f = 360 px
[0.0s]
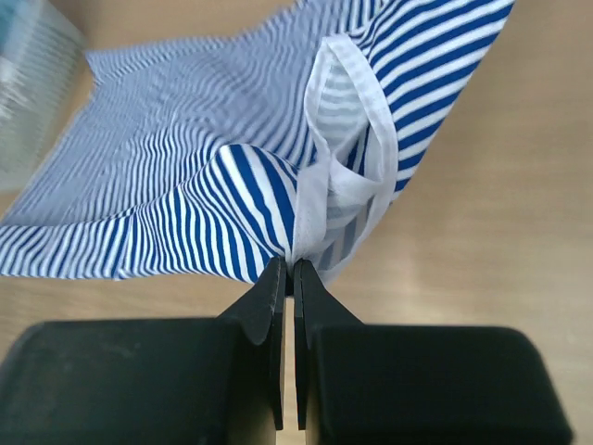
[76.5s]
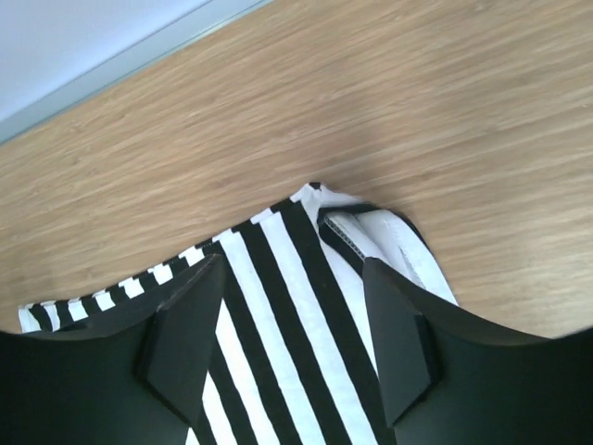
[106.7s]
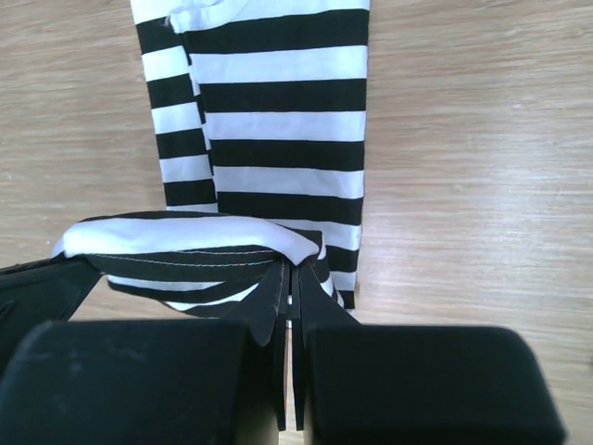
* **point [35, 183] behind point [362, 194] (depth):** 86 millimetres.
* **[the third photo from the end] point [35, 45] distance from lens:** 495 millimetres.
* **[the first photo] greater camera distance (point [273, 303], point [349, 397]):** Point [273, 303].
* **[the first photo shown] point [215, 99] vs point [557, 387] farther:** Point [215, 99].
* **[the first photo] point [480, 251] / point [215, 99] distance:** 328 millimetres.
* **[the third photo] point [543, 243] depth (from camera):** 234 millimetres.
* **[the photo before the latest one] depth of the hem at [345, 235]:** 246 millimetres.
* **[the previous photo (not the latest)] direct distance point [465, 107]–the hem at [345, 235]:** 111 millimetres.
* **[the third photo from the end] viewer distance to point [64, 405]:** 30 millimetres.
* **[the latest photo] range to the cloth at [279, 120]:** 251 millimetres.
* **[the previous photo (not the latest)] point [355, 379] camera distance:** 256 millimetres.
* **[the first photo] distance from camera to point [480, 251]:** 326 millimetres.
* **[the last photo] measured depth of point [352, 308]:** 285 millimetres.
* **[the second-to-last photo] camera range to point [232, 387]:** 293 millimetres.
